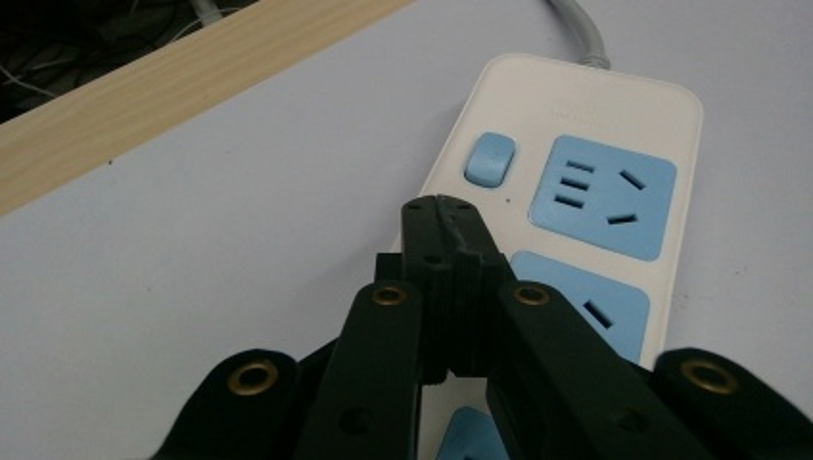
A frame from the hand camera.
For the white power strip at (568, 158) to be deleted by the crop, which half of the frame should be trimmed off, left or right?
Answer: Right.
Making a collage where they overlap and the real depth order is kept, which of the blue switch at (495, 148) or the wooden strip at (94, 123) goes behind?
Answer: The wooden strip.
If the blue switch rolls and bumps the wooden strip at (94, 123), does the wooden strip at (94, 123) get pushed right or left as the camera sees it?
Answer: Left.
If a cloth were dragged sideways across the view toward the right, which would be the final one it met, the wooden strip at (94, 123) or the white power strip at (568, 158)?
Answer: The white power strip.
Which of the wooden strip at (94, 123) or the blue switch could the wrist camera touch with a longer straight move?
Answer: The wooden strip.
